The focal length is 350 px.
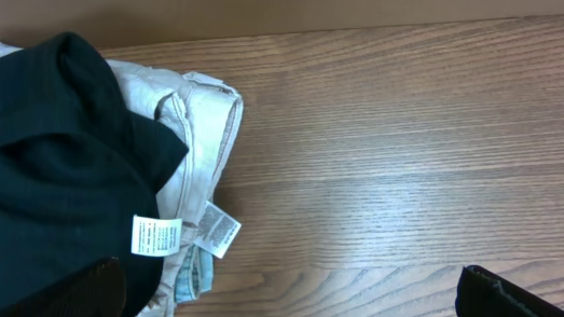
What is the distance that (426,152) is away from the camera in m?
0.352

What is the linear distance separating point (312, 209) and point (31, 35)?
0.334m

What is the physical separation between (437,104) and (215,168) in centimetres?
23.7

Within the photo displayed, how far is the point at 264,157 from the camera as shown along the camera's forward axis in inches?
14.35

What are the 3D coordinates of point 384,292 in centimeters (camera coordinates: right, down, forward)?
(9.9, 12.9, 33.4)

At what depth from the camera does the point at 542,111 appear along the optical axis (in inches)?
13.76

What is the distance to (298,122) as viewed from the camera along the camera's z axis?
0.368 metres

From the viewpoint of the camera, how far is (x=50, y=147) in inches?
8.85

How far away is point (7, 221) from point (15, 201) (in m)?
0.013

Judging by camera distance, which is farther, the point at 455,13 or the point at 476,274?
the point at 455,13

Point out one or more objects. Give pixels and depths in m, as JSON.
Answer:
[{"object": "black garment", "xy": [23, 176], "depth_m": 0.222}, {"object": "pale beige garment", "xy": [201, 142], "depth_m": 0.283}]

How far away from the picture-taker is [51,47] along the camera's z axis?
0.218m

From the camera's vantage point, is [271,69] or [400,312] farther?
[271,69]

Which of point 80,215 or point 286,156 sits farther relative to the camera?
point 286,156

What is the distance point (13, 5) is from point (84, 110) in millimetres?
171

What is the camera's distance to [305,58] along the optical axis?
0.378 metres

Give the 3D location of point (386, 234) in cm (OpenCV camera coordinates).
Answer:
(10.3, 7.5, 34.3)

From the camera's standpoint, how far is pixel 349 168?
356 millimetres
